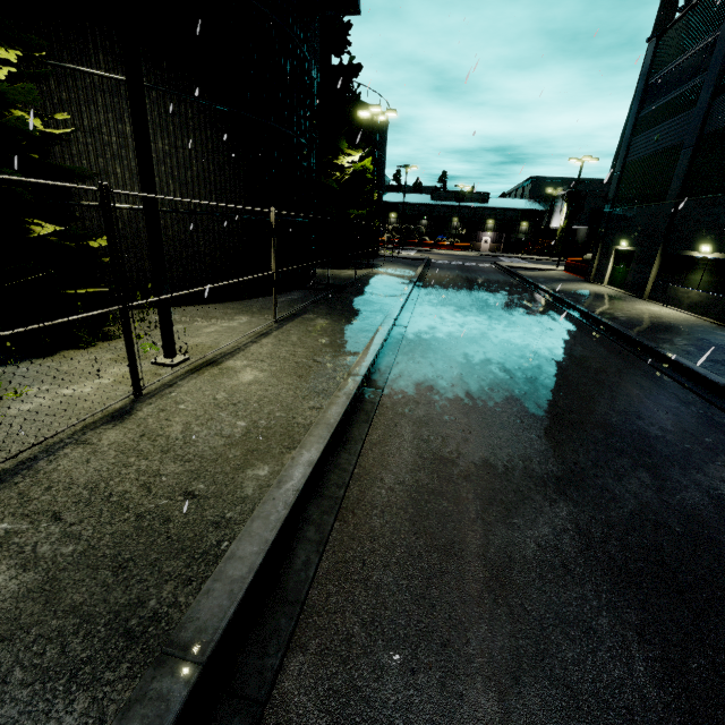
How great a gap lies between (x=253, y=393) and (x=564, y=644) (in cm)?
551

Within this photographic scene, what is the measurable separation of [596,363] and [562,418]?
4.15 m

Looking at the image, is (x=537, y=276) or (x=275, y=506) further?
(x=537, y=276)

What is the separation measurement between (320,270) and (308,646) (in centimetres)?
2298

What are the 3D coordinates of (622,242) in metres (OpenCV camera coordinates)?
(17.07, -7.85, 23.80)

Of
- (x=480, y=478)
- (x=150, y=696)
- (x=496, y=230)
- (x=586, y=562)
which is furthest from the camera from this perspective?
(x=496, y=230)

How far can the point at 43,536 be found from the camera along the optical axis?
3.55 m

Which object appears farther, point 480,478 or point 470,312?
point 470,312

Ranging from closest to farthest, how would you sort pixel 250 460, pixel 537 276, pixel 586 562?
pixel 586 562
pixel 250 460
pixel 537 276

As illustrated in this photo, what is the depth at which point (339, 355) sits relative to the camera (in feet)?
30.4

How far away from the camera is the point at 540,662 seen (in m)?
2.70

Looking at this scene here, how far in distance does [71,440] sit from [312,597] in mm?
3892

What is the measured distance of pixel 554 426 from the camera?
20.1 feet

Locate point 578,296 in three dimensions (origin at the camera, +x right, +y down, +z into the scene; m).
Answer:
(12.93, -3.97, 21.72)

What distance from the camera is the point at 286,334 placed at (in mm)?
9891

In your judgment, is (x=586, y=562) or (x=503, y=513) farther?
(x=503, y=513)

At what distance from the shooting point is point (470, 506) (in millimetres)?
4188

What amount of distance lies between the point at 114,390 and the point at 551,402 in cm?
788

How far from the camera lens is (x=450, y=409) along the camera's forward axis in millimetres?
6473

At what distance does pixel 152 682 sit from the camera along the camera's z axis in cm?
219

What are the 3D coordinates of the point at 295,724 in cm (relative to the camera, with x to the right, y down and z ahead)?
(-42, 227, 227)

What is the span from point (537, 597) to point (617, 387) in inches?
254

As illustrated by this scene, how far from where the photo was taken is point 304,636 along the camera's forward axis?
109 inches
